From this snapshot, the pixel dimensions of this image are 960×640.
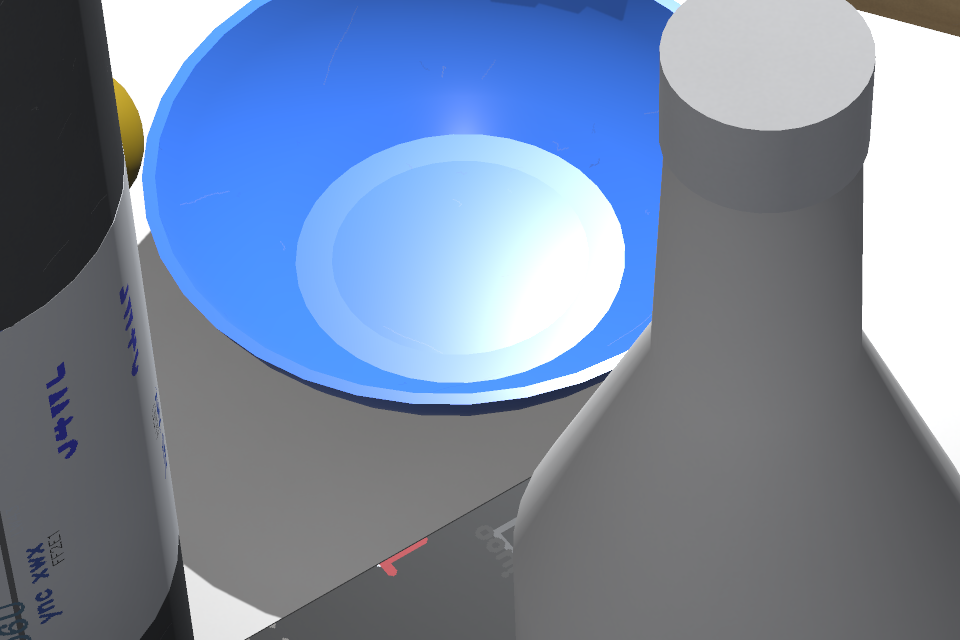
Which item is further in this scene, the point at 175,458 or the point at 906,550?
the point at 175,458

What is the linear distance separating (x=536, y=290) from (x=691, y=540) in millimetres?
317

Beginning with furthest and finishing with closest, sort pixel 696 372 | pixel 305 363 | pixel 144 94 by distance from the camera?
pixel 144 94, pixel 305 363, pixel 696 372

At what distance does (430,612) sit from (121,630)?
0.063 m

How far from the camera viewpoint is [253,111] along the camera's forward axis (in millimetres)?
924

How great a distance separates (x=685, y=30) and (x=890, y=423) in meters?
0.083

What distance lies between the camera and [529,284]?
0.909 m

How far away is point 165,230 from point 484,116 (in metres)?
0.098

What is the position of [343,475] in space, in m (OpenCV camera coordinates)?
(-0.031, 0.035, 0.879)

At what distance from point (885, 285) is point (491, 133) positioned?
103 mm

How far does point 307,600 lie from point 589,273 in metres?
0.110

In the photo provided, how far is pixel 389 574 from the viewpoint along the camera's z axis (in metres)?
0.811

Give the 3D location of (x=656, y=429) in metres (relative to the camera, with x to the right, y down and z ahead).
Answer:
(0.027, 0.017, 0.591)

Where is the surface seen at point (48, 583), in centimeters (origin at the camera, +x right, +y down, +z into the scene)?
(-8.4, 5.1, 76.5)

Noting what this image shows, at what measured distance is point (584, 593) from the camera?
611 mm

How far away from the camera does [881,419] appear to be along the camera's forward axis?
59.6 centimetres

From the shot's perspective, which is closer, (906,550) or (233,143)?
(906,550)

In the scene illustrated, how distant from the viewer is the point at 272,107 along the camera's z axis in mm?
927

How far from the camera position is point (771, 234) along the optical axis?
55.2cm

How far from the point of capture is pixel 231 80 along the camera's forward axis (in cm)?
92.0

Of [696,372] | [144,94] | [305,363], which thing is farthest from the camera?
[144,94]

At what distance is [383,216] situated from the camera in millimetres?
924
